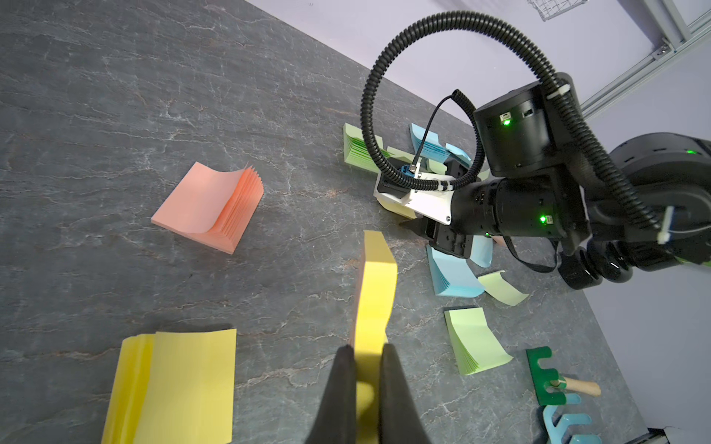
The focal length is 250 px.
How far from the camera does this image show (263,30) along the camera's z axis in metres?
0.45

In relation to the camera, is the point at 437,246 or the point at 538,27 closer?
the point at 437,246

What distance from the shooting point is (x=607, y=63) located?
639mm

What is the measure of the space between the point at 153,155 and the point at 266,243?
0.14m

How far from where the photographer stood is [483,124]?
0.20 metres

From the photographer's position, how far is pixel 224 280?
0.801ft

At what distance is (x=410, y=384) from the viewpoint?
0.950 feet

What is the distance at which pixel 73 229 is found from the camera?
0.676ft

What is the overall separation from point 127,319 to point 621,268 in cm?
80.0

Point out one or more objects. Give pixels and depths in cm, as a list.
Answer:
- yellow page (375, 284): 8.3 cm

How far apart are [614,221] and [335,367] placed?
22.0 centimetres

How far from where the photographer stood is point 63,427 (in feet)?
0.53

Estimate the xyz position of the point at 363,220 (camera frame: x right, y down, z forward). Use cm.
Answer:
(0.7, 0.2, 36.3)

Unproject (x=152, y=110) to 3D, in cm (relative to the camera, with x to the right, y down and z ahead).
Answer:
(-23.5, -11.6, 28.4)

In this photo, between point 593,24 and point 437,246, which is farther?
point 593,24

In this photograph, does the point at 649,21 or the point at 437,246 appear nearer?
the point at 437,246

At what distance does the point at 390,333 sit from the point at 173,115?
35.6 cm

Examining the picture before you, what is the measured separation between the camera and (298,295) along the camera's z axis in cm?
27.2
